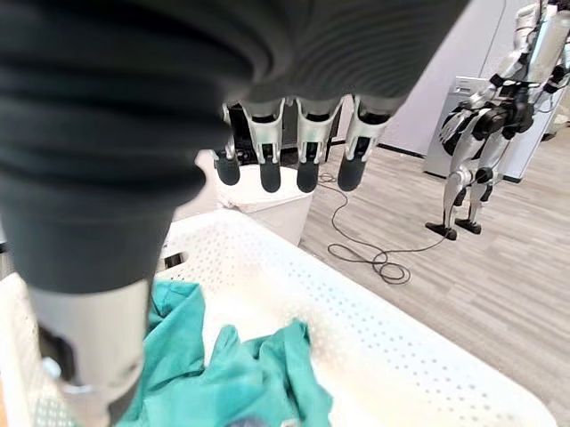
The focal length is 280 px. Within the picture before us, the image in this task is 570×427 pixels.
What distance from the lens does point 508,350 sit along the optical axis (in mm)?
928

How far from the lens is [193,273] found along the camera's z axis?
14.62 inches

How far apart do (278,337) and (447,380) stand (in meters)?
0.148

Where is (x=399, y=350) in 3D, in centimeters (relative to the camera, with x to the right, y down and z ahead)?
(11.1, 10.8, 24.6)

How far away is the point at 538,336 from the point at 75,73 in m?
1.398

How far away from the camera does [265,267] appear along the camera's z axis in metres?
0.357

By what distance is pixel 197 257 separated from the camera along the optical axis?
37.0 centimetres

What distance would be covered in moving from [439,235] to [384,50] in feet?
5.442

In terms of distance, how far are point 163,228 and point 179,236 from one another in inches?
11.90

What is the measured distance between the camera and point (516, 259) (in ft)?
4.343

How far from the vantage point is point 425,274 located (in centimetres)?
123.4

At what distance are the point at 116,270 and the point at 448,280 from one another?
1.400m

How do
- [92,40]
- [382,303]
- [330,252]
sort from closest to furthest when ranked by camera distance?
1. [92,40]
2. [382,303]
3. [330,252]

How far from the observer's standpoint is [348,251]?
1.360 m

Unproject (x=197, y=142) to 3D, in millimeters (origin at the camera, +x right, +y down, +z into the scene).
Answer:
(-15, -17, 57)

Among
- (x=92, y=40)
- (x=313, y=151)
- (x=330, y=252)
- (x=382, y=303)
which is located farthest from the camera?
(x=330, y=252)

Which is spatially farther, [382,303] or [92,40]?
[382,303]

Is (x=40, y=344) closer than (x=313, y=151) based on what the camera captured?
Yes

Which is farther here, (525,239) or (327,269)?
(525,239)

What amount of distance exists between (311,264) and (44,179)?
28.0 cm

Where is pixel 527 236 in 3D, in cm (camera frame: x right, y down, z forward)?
(135.0, 4.8, 148.1)

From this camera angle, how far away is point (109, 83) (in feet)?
0.145

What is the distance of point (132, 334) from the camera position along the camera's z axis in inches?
2.79
